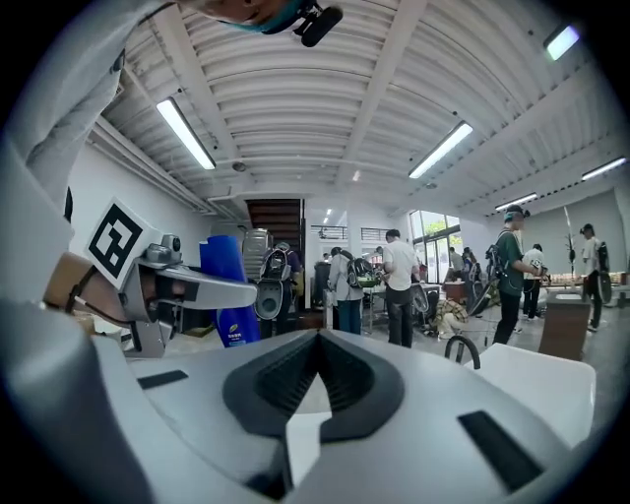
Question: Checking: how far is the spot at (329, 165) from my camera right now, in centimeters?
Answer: around 238.0 centimeters

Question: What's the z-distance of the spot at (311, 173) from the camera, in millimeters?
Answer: around 2611 millimeters

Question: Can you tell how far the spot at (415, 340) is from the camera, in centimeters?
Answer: around 193.5 centimeters

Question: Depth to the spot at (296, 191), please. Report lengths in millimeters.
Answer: around 2821 millimeters

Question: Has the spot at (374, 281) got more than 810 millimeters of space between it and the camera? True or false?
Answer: true

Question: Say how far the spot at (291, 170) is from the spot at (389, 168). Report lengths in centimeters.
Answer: around 171.6 centimeters

